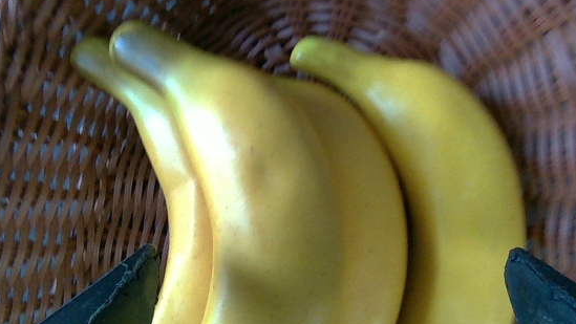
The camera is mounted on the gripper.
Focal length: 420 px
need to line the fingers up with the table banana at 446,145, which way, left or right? right
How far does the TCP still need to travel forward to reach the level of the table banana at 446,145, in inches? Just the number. 2.0
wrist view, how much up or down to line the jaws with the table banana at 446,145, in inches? up: 0.2
